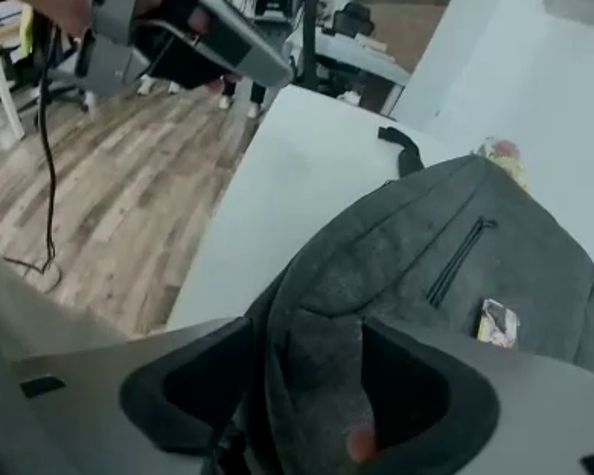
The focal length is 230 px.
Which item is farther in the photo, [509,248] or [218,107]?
[218,107]

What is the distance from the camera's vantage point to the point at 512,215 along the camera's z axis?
0.762 feet

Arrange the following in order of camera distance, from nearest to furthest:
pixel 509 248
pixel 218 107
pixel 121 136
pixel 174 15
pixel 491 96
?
pixel 174 15, pixel 509 248, pixel 491 96, pixel 121 136, pixel 218 107

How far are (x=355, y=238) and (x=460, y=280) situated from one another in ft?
0.388

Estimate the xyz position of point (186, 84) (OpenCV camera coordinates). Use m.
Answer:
(-0.087, -0.114, 0.145)

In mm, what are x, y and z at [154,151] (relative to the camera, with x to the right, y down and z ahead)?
(-857, -487, 1196)

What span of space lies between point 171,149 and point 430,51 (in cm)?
150.0

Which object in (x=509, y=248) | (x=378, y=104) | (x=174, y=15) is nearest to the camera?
(x=174, y=15)

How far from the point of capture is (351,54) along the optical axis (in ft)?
3.563

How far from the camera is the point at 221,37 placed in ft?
0.343

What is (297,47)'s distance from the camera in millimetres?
1033

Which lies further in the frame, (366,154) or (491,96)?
(491,96)

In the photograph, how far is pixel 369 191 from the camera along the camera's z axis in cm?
28.9

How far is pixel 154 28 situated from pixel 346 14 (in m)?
2.956

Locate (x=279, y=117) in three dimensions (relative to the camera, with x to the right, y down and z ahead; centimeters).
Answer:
(-3.1, -19.6, 34.7)

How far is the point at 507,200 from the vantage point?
0.240 meters

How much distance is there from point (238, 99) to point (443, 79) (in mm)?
1666

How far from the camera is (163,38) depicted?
107 mm

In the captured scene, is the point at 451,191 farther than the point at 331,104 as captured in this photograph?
No

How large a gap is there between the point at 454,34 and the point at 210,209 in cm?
134.3

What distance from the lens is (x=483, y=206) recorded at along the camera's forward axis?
0.240 m

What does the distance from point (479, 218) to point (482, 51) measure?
2.515 feet

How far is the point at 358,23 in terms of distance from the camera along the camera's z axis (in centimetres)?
182.0
